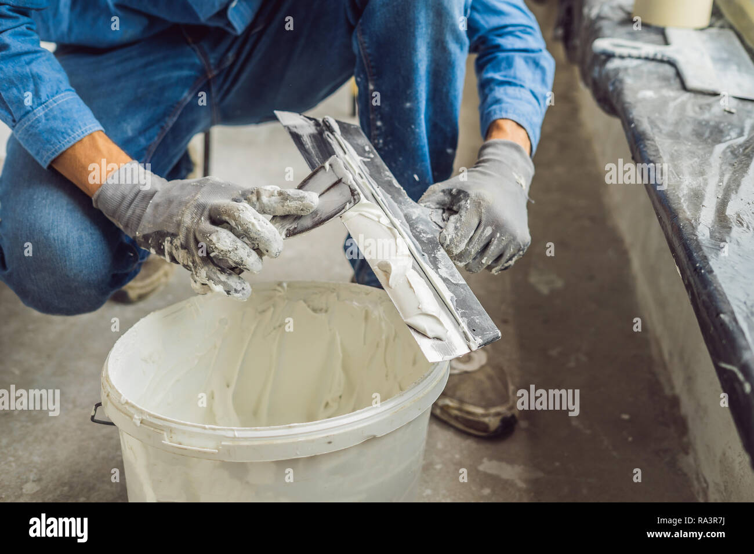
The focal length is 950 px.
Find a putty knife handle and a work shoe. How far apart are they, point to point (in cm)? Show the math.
Putty knife handle: pixel (631, 50), depth ≈ 121.6 cm
Work shoe: pixel (477, 398), depth ≈ 111.5 cm
Gap across the image ≈ 48.1 cm
Depth gap = 121.6 − 111.5 = 10.1 cm
Straight-line distance = √(gap across the image² + depth gap²) = √(48.1² + 10.1²) = 49.1 cm
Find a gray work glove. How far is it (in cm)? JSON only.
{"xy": [200, 222], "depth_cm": 86.7}
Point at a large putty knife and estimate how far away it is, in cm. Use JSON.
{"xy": [406, 225], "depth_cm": 91.6}
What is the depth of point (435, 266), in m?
0.896
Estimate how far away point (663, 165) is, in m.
0.963
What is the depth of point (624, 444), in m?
1.096
